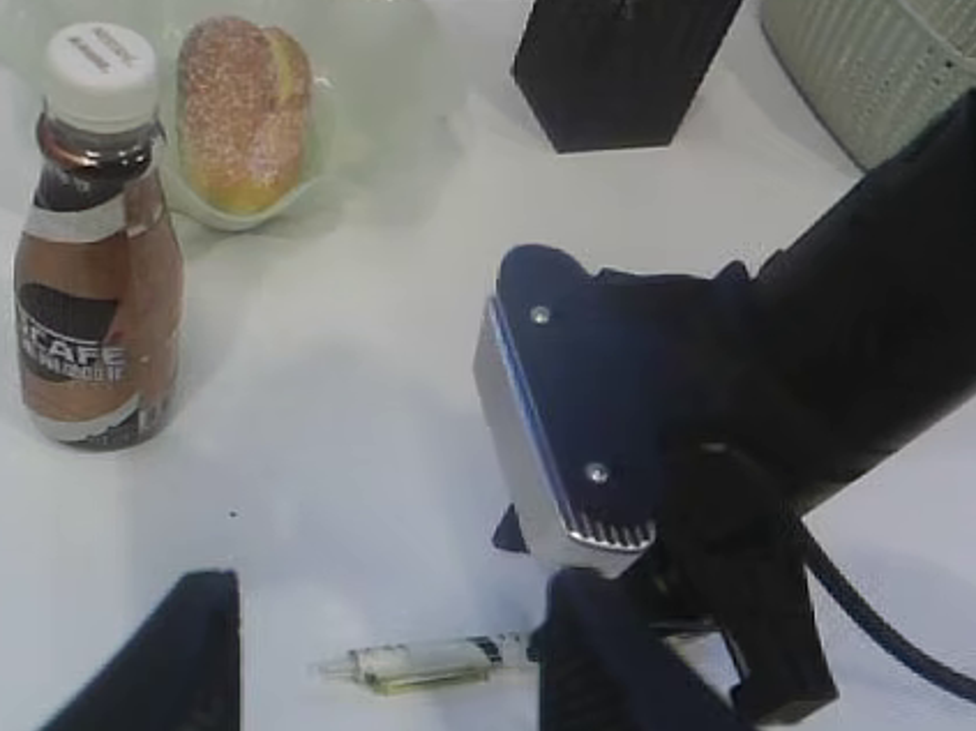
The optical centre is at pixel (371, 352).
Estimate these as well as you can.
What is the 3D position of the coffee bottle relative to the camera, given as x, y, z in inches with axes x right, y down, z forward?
(-3.5, -1.1, 14.2)
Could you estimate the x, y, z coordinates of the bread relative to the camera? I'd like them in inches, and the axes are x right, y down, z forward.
(-2.3, -4.8, 19.5)
